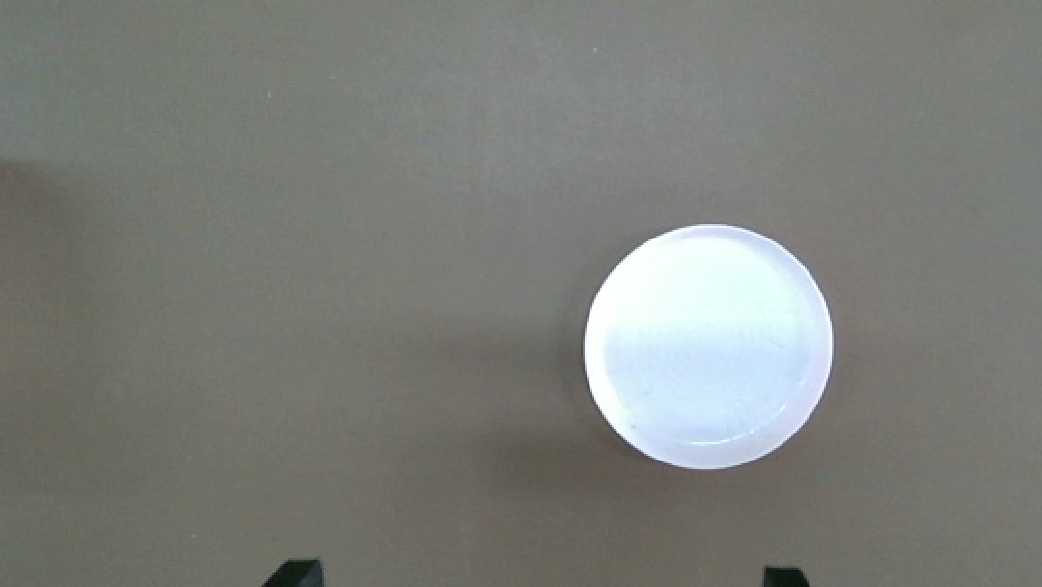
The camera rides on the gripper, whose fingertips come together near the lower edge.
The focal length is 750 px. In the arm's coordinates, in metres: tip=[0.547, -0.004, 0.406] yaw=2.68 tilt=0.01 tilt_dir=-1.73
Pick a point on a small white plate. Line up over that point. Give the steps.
Small white plate: pixel (707, 327)
Spot straight below the gripper: (581, 331)
Error right in the image ≈ 0.095 m
Error up in the image ≈ 0.002 m
Image right, in the arm's axes = (cos(yaw), sin(yaw)) = (cos(2.68), sin(2.68)) = (-0.895, 0.445)
Image up, in the arm's axes = (-sin(yaw), cos(yaw)) = (-0.445, -0.895)
Move = error right × image right + error up × image up = 0.095 × (-0.895, 0.445) + 0.002 × (-0.445, -0.895) = (-0.086, 0.040) m
New position = tip + move = (0.547, -0.004) + (-0.086, 0.040) = (0.461, 0.036) m
Distance to move = √((-0.086)² + 0.040²) = 0.095 m
Lined up already (within 0.02 m)? 0.095 ≥ 0.02, so no
